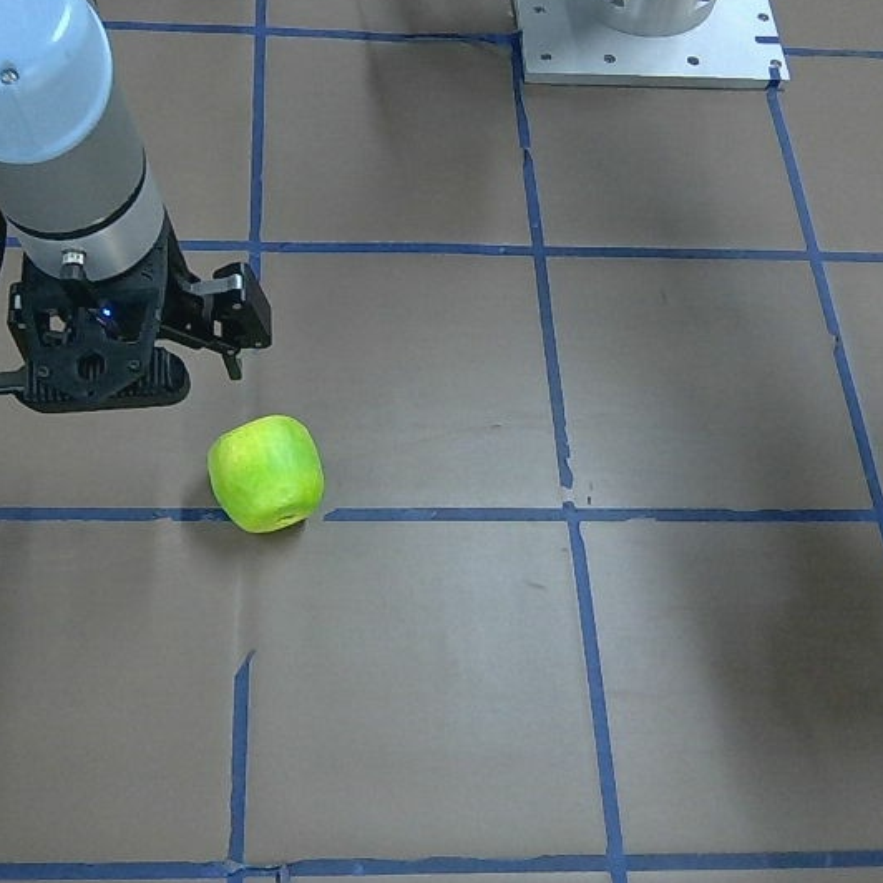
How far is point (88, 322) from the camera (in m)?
0.583
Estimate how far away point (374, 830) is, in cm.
74.8
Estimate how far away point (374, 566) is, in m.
0.835
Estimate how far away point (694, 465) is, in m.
0.894
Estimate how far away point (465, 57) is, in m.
1.089
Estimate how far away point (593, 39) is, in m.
1.089
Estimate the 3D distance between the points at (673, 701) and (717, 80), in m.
0.582
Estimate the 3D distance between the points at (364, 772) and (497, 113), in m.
0.586
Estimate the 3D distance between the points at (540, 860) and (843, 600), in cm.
29.4
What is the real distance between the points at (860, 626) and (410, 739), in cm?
33.8
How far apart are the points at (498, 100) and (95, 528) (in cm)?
53.3
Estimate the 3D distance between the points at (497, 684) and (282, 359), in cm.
29.7
